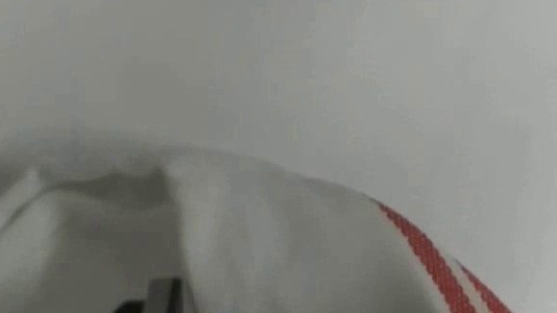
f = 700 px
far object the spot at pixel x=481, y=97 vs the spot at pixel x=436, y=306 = The spot at pixel x=481, y=97
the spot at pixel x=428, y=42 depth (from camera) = 21.6cm
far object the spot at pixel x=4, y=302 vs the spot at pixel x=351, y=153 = The spot at pixel x=351, y=153
